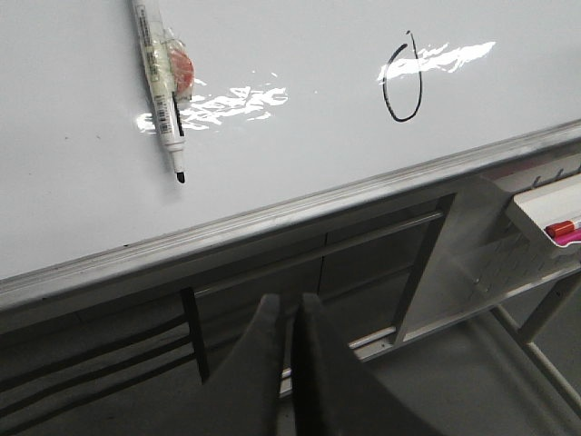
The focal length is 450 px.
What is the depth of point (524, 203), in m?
0.554
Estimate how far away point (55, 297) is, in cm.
29.5
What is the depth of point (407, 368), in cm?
111.0
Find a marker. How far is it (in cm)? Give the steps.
Position in the image: (158, 84)
Edges: (151, 93), (174, 88)
Apparent span = √((174 − 151)² + (93 − 88)²) = 24 px
Actual span ≈ 1.4 cm
Depth = focal length × actual span ÷ apparent span = 450 × 1.4 ÷ 24 = 26.2 cm
